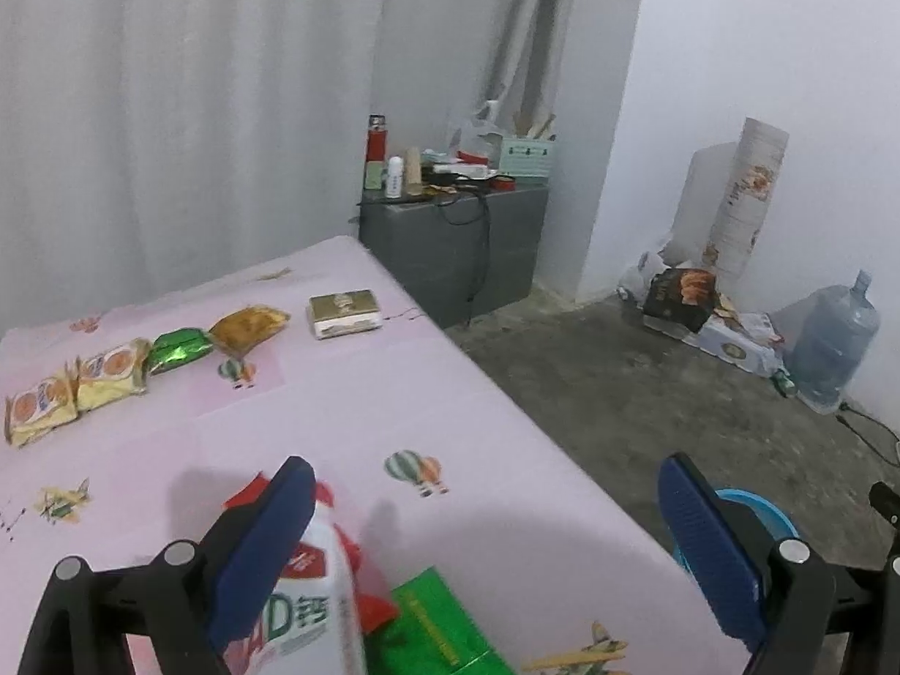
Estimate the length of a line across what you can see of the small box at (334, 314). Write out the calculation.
Actual span ~ 8.2 cm
Endpoints: (308, 320), (380, 306)
Span in the image = sqrt((380 - 308)**2 + (320 - 306)**2) = 73 px
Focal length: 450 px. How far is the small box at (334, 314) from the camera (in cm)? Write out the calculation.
Depth = focal length * actual span / span in the image = 450 * 8.2 / 73 = 50.5 cm
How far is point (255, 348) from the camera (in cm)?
44.2
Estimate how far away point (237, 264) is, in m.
0.96
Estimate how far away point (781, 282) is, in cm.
141.1
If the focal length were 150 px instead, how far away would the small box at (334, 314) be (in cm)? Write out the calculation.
Depth = focal length * actual span / span in the image = 150 * 8.2 / 73 = 16.8 cm
